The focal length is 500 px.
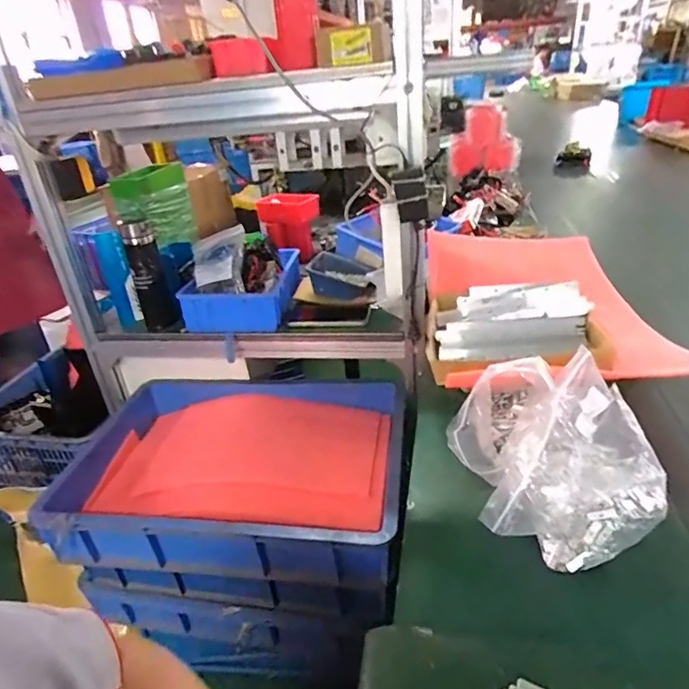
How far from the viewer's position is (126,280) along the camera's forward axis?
3.357ft

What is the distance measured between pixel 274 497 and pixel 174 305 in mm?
474

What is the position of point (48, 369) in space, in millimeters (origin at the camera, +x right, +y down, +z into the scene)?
(-800, 67, 1351)

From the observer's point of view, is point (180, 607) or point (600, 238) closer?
point (180, 607)

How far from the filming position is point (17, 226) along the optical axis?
4.358ft

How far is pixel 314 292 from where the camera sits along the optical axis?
1155mm

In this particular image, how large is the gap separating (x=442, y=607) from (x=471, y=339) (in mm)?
413

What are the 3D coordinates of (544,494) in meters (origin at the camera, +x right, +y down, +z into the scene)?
(0.208, 0.156, 0.519)

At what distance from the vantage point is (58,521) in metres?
0.78

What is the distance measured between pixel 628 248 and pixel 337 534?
7.810 feet

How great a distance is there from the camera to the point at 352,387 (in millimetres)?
1112

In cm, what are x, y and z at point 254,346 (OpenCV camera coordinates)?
(-18.4, 0.4, 102.2)

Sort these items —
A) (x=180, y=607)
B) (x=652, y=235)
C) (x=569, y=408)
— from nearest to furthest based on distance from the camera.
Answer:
(x=569, y=408) < (x=180, y=607) < (x=652, y=235)

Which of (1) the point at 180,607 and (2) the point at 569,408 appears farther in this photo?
(1) the point at 180,607

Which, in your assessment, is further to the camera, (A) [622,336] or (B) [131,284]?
(B) [131,284]

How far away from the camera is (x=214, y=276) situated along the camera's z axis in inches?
40.34

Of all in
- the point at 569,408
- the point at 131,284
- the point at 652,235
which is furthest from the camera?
the point at 652,235

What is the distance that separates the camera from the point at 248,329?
3.343 feet

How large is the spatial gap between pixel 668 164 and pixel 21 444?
268.9cm

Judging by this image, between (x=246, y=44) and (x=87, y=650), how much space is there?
789 mm

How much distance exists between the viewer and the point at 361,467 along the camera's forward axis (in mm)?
933

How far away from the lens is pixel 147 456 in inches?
40.69

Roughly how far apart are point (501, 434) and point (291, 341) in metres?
0.50
